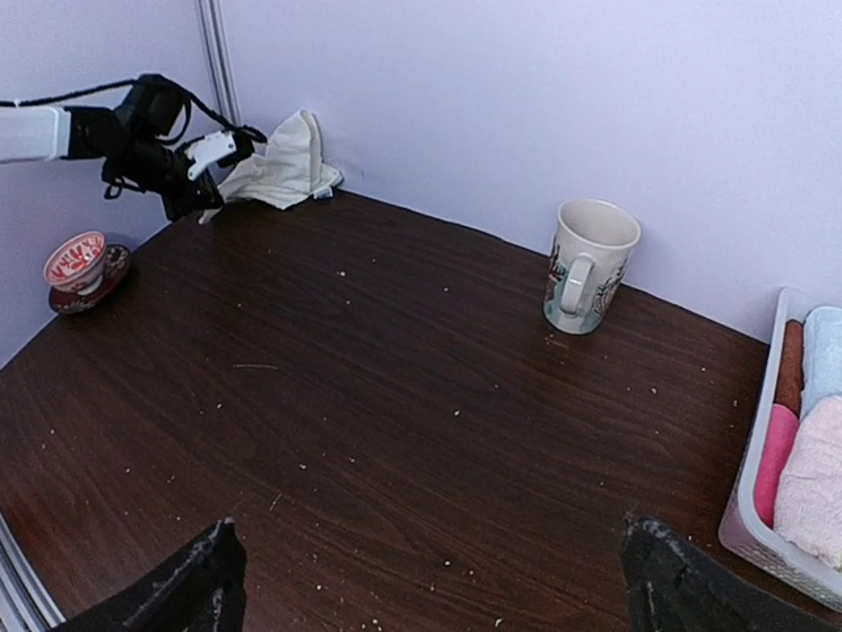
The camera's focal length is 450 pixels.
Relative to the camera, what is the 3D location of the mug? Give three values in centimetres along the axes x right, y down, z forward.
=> (14.0, -2.3, 40.3)
